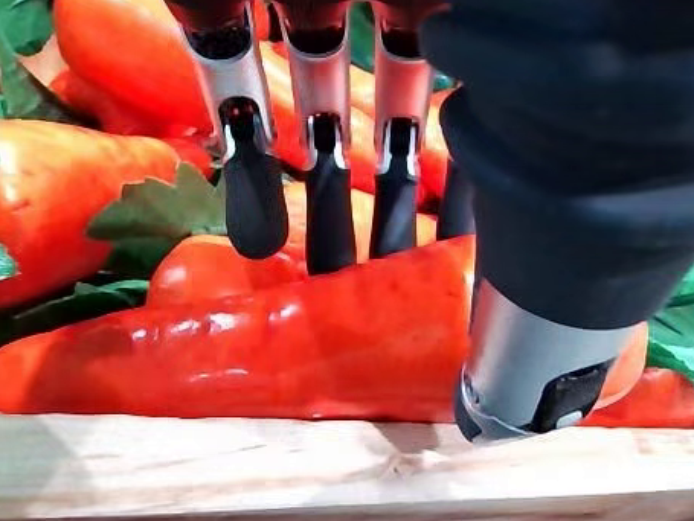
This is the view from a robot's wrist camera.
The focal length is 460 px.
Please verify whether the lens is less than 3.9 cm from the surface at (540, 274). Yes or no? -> No.
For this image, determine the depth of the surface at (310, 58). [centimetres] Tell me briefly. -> From the lens, the surface at (310, 58) is about 10.9 cm away.
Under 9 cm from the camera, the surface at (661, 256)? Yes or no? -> Yes.
